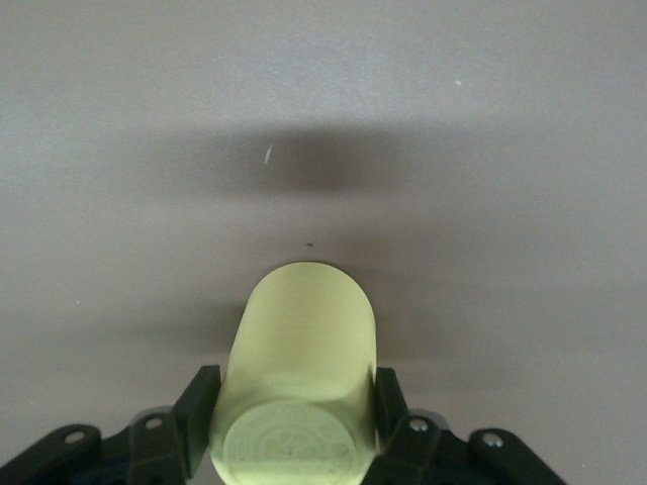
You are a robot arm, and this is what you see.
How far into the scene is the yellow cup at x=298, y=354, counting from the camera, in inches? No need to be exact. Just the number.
5
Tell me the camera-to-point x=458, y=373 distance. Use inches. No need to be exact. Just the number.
8
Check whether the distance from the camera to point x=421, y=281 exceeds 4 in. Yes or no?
Yes.
